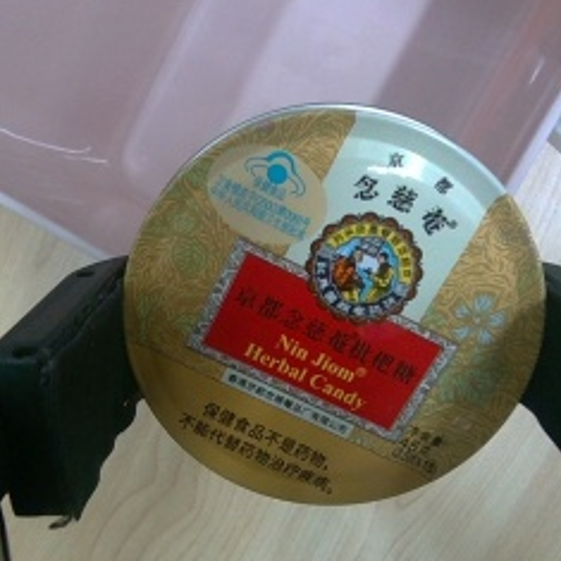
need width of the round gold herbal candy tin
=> 6.9 cm
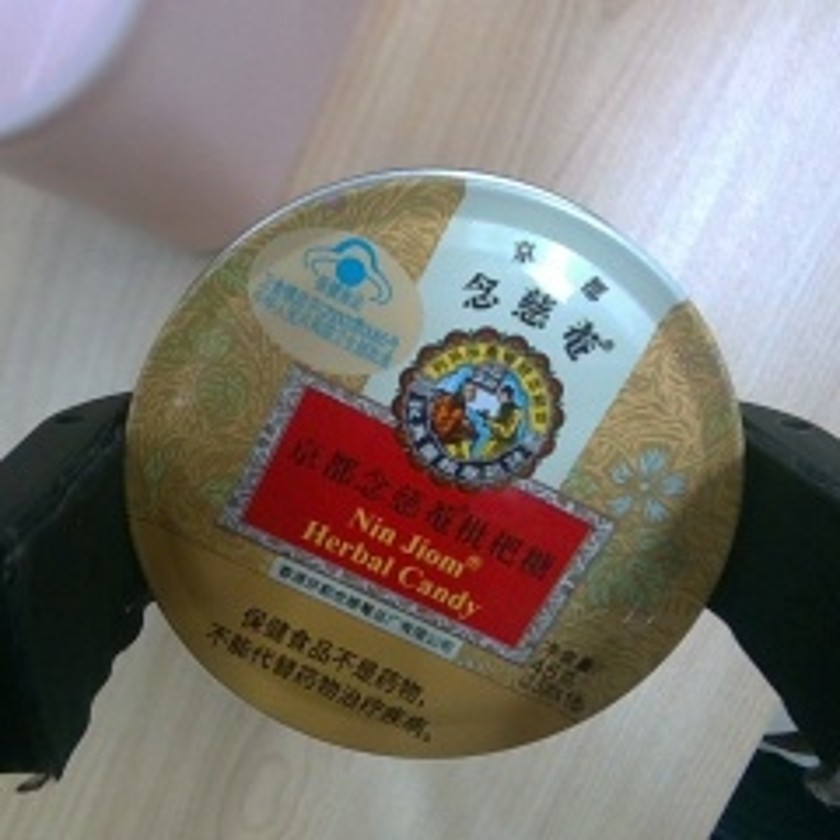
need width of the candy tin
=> 6.9 cm
